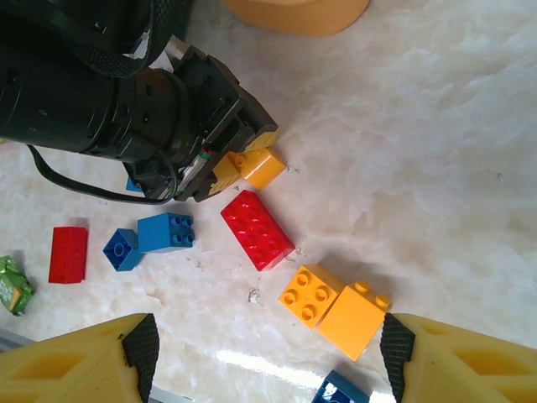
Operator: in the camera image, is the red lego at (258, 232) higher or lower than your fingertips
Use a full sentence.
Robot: The red lego at (258, 232) is higher in the camera image.
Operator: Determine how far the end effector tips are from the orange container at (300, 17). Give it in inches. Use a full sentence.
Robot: The distance separating the orange container at (300, 17) from the fingertips is 9.7in.
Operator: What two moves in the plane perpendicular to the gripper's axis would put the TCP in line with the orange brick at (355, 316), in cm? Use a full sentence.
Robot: To line the gripper up with the orange brick at (355, 316) in its own frame, it should move 5.7cm to the right and 8.7cm down.
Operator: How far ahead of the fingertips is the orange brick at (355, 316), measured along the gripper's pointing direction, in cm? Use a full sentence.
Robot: The forward offset of the orange brick at (355, 316) from the gripper's fingertips along the gripper's axis is 9.3cm.
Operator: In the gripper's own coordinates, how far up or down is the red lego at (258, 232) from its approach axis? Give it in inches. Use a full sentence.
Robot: The up/down offset of the red lego at (258, 232) from the tool axis, in gripper coordinates, is 2.5in down.
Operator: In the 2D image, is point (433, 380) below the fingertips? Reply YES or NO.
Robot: YES.
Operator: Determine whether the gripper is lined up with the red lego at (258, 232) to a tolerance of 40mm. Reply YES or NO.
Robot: NO.
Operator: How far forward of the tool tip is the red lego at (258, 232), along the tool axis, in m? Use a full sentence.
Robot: The red lego at (258, 232) lies ahead of the gripper tips, along the gripper axis, by 0.163m.
